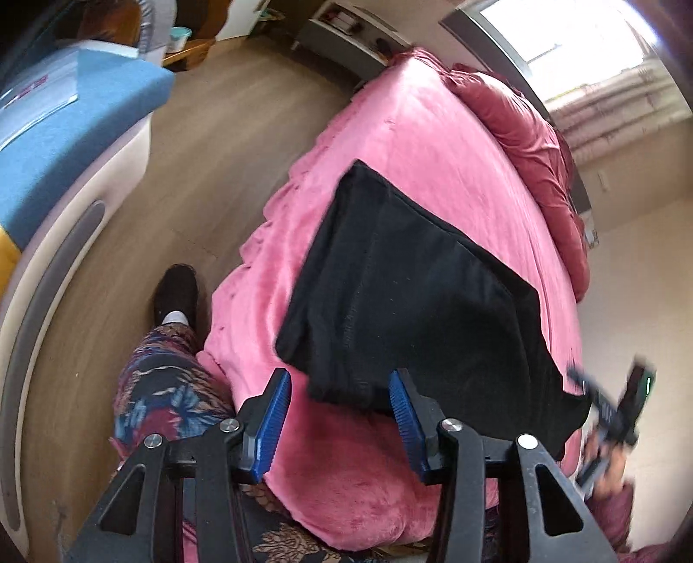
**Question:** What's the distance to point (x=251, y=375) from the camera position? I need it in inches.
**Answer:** 6.6 in

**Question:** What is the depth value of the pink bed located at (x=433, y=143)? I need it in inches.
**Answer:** 14.7 in

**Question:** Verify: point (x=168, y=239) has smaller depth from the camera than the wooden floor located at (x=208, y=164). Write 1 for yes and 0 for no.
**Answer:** 1

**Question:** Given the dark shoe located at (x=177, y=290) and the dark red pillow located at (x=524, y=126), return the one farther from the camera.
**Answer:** The dark red pillow

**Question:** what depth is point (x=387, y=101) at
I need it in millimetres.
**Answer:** 381 mm

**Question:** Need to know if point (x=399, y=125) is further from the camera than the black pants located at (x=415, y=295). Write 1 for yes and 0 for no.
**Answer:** 1

